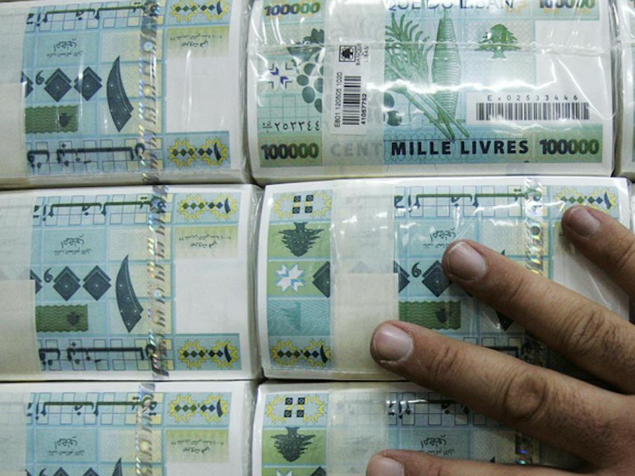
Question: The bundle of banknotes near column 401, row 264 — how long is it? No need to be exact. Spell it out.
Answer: Sixteen centimetres

